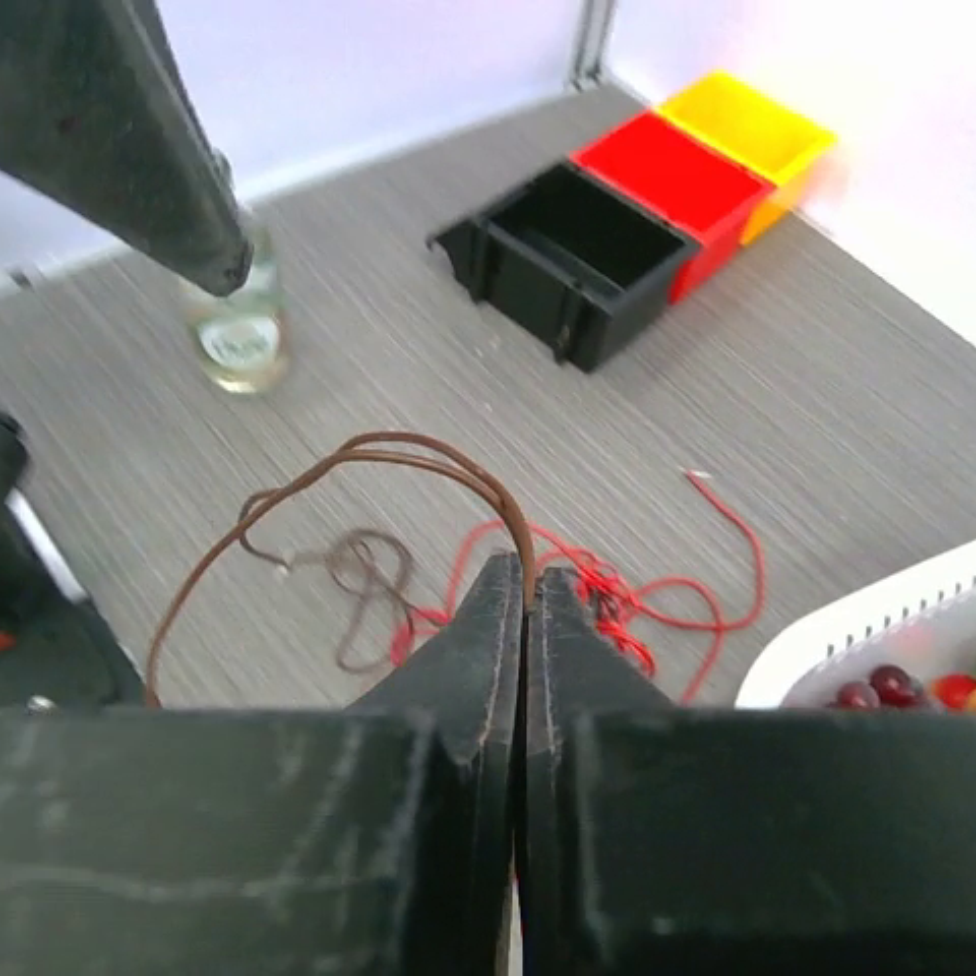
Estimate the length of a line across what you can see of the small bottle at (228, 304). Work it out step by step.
Real size ~ 6.0 cm
Edge pixels: (186, 313), (282, 294)
Apparent size = sqrt((282 - 186)**2 + (313 - 294)**2) = 98 px
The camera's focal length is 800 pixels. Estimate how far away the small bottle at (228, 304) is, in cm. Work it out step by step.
Distance = focal length * real size / apparent size = 800 * 6.0 / 98 = 49.0 cm
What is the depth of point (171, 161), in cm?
17.4
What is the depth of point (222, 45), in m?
0.638
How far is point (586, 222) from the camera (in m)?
0.665
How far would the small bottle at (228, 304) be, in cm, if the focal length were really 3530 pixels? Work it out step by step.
Distance = focal length * real size / apparent size = 3530 * 6.0 / 98 = 216.1 cm
